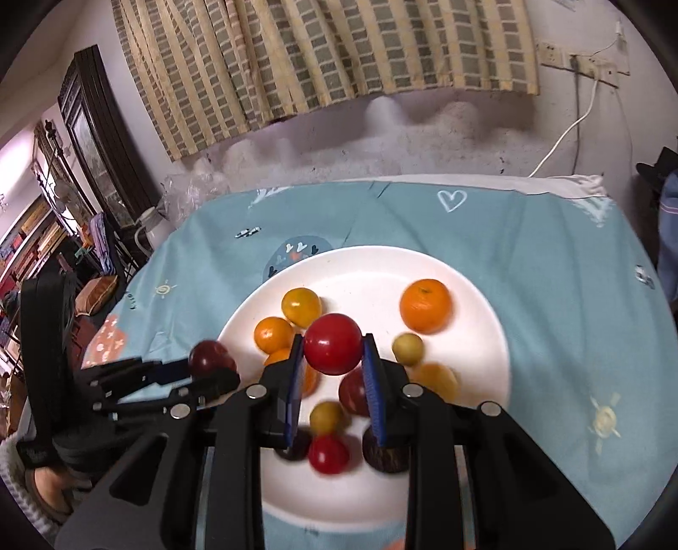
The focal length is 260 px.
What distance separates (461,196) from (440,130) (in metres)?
0.541

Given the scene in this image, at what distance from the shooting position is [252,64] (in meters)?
0.535

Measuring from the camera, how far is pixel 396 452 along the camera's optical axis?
133 mm

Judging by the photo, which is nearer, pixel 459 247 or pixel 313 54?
pixel 459 247

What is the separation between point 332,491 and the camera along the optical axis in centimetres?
14.2

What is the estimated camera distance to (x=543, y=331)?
0.550 feet

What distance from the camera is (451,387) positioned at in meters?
0.149

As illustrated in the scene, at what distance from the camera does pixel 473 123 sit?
2.095 feet

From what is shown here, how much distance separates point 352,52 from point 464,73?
0.339m

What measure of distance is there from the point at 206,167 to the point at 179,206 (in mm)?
252

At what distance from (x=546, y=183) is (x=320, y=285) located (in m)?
0.382

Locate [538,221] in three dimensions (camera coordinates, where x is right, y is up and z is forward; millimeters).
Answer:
(254, 69, 248)

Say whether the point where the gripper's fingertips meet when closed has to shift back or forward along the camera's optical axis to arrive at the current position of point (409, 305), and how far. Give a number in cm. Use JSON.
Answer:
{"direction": "forward", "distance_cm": 7.4}

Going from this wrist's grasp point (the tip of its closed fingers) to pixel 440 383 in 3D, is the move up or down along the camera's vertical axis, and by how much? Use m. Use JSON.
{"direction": "down", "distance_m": 0.033}

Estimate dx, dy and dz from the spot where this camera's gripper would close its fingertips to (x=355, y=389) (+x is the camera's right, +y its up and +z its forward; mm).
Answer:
(12, -40, 35)

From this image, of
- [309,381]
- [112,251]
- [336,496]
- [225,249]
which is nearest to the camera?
[336,496]

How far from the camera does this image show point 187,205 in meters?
0.991

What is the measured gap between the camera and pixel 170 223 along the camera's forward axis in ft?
2.938

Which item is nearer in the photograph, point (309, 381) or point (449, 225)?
point (309, 381)

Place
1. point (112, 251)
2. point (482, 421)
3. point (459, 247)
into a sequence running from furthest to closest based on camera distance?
point (112, 251) > point (459, 247) > point (482, 421)

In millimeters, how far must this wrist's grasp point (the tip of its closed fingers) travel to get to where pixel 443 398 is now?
82

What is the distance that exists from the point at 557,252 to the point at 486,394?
18.8 centimetres

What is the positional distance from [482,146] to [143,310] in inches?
39.83

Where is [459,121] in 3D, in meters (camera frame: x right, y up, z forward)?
(0.391, 0.494, 0.652)

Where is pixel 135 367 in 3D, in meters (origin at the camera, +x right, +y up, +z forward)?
(-0.158, -0.072, 0.152)

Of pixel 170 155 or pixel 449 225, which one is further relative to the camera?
pixel 170 155

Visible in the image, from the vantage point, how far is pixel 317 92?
59.5cm
